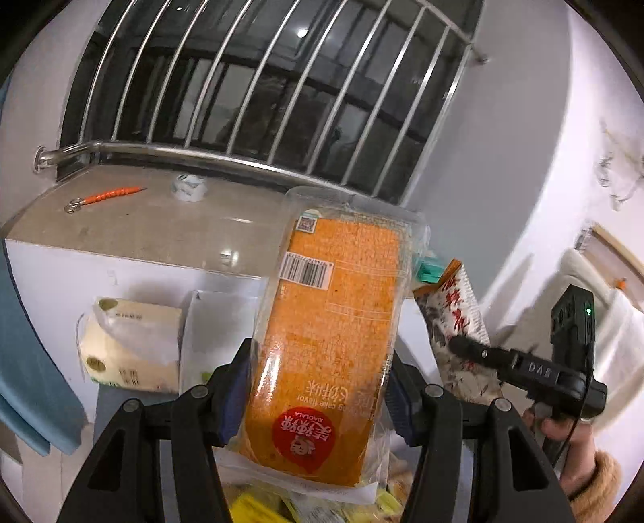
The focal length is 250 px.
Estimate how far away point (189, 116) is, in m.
0.52
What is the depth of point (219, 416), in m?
0.07
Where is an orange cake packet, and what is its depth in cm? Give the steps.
Pixel: (327, 344)
Opposite edges: (265, 329), (390, 359)
Apparent span = sqrt((390 - 265)^2 + (359 - 329)^2) = 129 px
Physical span: about 5.2 cm
Depth = focal length * physical span / apparent span = 250 * 5.2 / 129 = 10.1 cm
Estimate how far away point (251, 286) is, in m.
0.35
